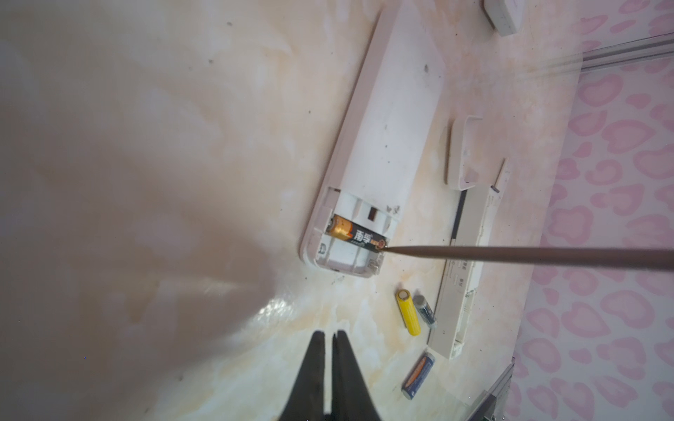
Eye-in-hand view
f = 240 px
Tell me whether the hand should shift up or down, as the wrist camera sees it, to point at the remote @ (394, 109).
It has to go up to point at the remote @ (394, 109).
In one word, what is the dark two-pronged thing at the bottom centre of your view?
Gripper
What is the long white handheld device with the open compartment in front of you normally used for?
It is used to control an appliance from a distance.
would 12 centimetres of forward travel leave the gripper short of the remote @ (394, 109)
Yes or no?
No
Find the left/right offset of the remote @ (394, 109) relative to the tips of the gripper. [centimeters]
About 3.4 centimetres right, I think.
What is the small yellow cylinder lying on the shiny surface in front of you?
It is a battery.
